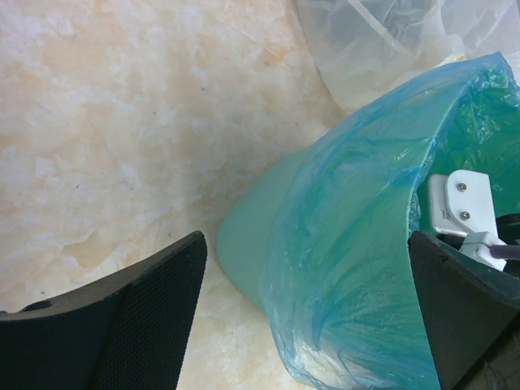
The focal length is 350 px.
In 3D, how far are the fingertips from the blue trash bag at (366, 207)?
2 inches
